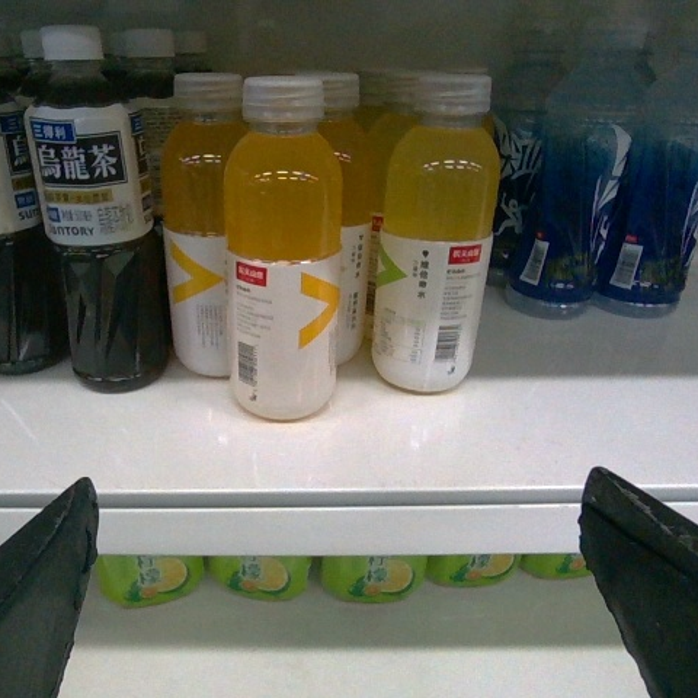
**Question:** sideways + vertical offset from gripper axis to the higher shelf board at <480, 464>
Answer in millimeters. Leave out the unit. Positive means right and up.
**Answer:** +97, -139

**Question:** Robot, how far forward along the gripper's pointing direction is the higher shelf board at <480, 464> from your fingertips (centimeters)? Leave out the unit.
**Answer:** 17.5

